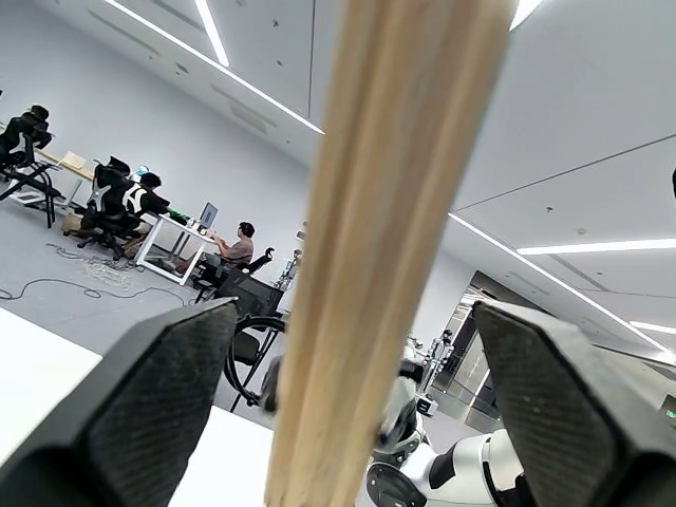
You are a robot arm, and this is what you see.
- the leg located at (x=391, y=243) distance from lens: 7.8 cm
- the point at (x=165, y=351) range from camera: 6.4 cm
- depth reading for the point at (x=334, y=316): 8.5 cm
